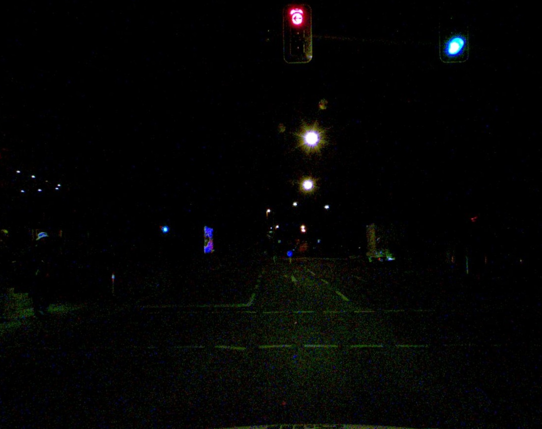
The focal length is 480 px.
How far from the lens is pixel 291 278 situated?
22026 mm

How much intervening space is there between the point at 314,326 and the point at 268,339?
1558mm

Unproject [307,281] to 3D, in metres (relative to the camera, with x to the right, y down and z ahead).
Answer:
(1.66, 2.87, 20.61)

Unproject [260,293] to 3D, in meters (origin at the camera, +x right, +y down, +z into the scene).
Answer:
(-0.29, 2.56, 15.77)

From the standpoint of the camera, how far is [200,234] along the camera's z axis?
214 feet

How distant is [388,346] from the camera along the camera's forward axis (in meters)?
7.04

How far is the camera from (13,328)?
9149mm

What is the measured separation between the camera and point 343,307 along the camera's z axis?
11.8 meters

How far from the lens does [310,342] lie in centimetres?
751

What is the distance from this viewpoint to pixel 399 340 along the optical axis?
749 centimetres

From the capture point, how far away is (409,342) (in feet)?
24.2

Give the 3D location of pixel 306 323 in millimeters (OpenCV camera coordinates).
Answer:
(721, 2126, 9334)

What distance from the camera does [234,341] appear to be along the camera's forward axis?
7.76m
